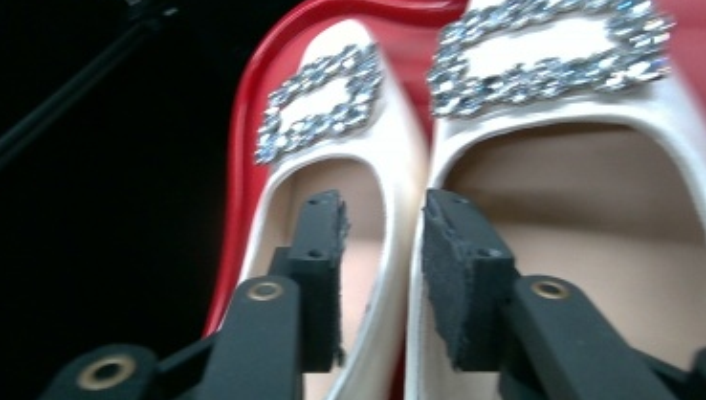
Estimate how far from the lens the spot at pixel (x=111, y=6) is. Measure in cm.

About 116 cm.

Depth of the spot at pixel (x=43, y=123) from the viewer (cm)?

About 94 cm.

Could you estimate how far the spot at pixel (x=592, y=328) is from the camera (cm)?

About 6 cm.

Depth ordering question: the spot at pixel (x=567, y=362) in front of the spot at pixel (x=23, y=312) relative to the camera? Answer yes or no.

Yes.

What depth would a depth sensor at the camera report for the spot at pixel (x=117, y=62) (cm)?

About 111 cm.

Compute the depth of the spot at pixel (x=163, y=324) in camera coordinates. Measure in cm.

About 109 cm.

If you stretched a string from the spot at pixel (x=592, y=328) straight to the spot at pixel (x=163, y=324), how long would it be (cm)?

About 120 cm.

